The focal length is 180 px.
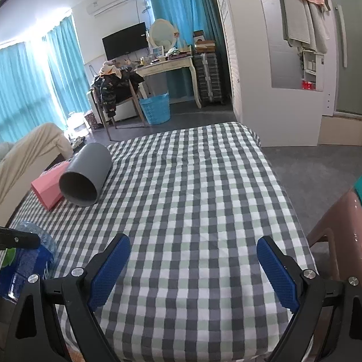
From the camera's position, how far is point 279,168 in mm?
969

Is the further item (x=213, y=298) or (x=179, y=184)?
(x=179, y=184)

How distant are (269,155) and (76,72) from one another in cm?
342.8

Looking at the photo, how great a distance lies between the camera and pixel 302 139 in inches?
41.29

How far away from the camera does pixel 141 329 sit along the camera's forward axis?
11.1 cm

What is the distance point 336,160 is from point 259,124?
0.648 metres

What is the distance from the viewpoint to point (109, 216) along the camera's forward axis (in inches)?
9.06

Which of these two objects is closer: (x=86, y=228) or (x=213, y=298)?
(x=213, y=298)

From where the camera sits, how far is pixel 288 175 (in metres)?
0.905

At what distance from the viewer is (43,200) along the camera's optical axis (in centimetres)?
24.7

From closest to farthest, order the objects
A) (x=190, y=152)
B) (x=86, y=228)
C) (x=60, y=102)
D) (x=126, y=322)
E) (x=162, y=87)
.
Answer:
(x=126, y=322) < (x=86, y=228) < (x=190, y=152) < (x=162, y=87) < (x=60, y=102)

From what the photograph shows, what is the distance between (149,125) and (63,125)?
2.428 meters

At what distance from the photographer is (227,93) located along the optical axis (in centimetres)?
204.5

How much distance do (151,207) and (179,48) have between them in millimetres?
2434

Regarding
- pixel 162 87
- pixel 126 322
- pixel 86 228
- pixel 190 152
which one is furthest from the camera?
pixel 162 87

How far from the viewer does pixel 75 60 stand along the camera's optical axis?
224.3 cm

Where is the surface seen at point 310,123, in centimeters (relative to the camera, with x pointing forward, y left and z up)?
(95.3, -89.6, 42.2)

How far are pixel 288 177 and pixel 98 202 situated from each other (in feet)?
3.218

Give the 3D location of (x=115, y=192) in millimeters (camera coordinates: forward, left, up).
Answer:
(269, 105, -18)

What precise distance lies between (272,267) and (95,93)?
6.769 ft

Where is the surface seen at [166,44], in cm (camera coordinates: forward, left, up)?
(190.6, 24.0, 187.6)

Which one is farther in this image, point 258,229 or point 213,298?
point 258,229

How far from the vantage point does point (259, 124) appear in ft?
3.447
